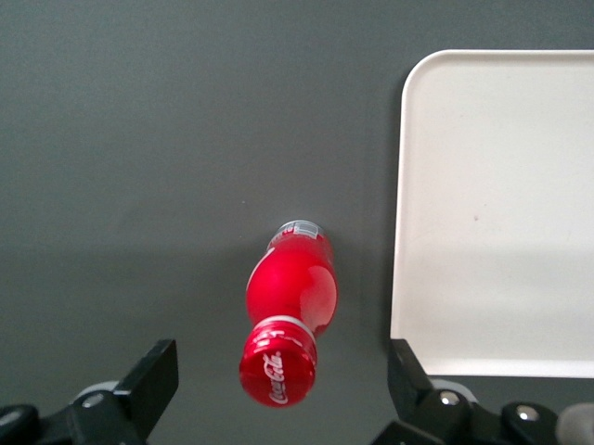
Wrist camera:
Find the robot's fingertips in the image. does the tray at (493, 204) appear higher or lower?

Higher.

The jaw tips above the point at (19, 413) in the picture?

Yes.

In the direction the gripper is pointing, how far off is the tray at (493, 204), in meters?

~0.152 m.

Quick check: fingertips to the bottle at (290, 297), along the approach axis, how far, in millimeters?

~18 mm.

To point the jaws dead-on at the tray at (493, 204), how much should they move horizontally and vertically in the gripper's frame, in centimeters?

17.0 cm to the right, then 5.0 cm up.

